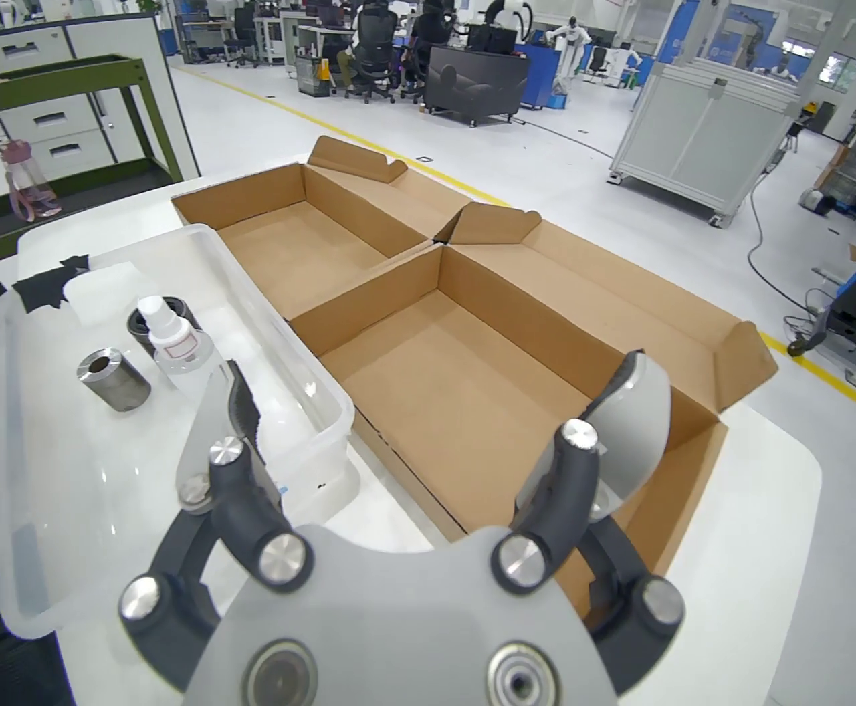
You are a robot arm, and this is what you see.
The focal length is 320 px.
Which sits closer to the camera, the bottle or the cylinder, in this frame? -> the bottle
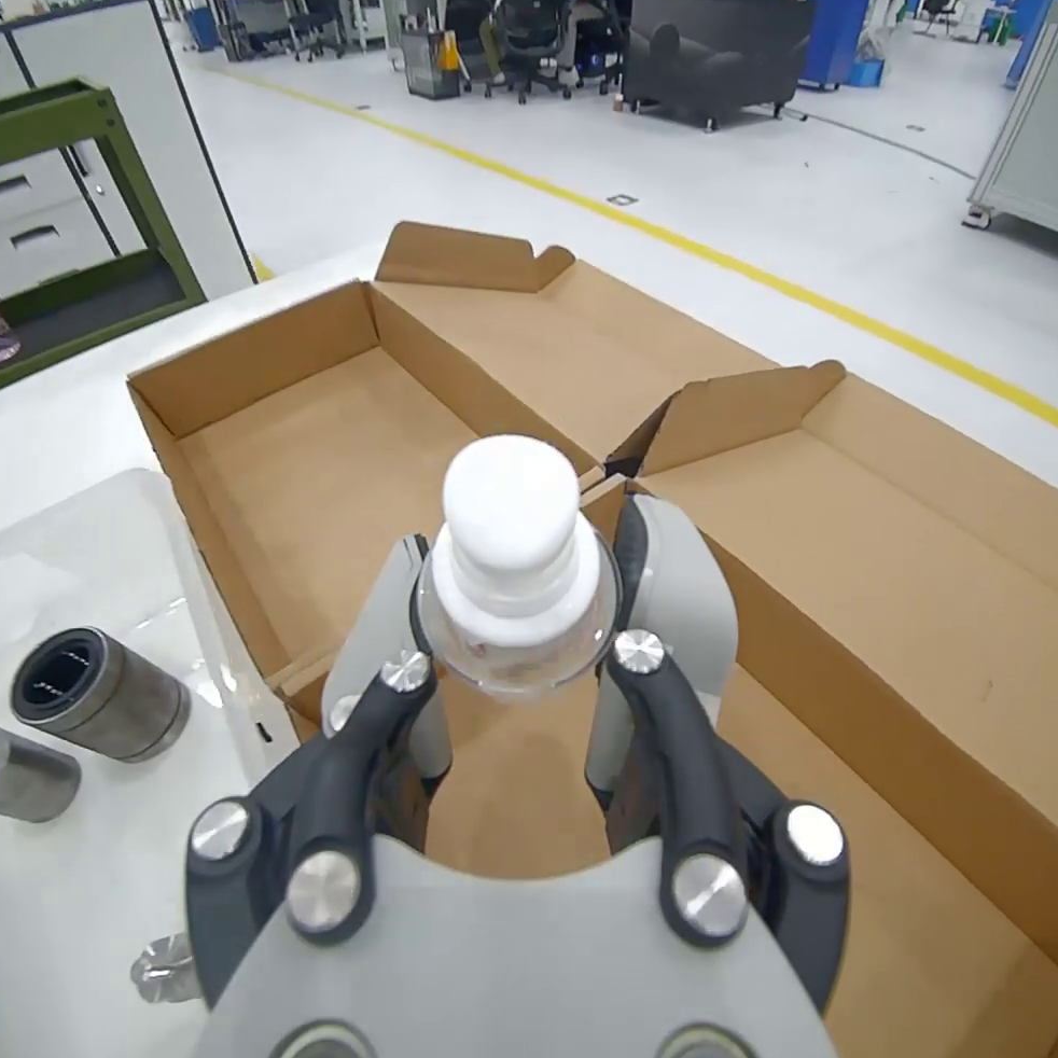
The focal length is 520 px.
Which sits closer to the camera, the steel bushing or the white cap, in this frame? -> the white cap
